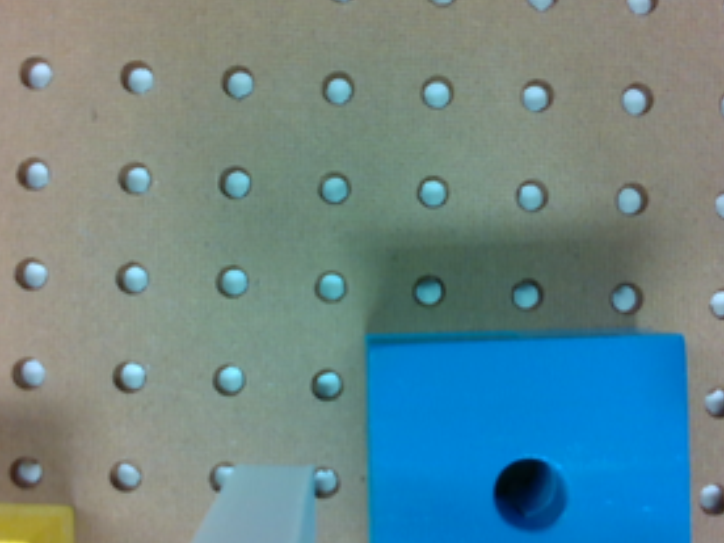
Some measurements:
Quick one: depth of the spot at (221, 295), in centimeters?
20.5

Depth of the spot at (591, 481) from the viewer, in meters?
0.177

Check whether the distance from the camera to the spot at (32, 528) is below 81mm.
no

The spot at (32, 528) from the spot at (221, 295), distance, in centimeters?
7.0

